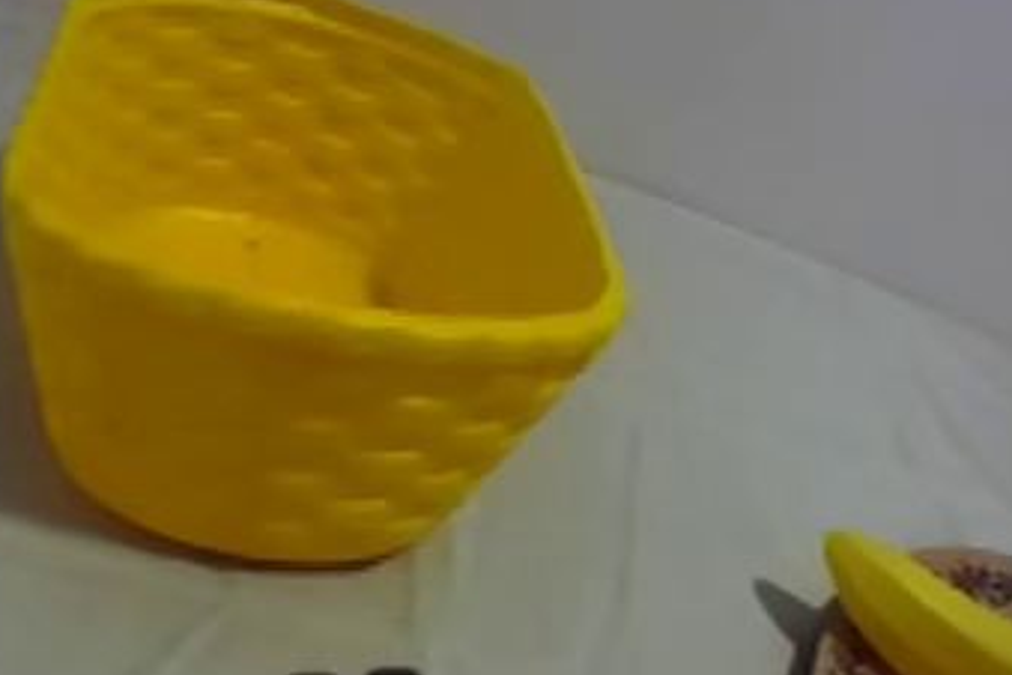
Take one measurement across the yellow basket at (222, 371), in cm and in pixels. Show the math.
Real span ≈ 17.2 cm
Opposite edges: (4, 174), (566, 384)
Apparent span = sqrt((566 - 4)^2 + (384 - 174)^2) = 600 px
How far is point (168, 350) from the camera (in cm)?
29.8
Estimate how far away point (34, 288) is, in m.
0.309
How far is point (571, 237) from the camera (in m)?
0.379
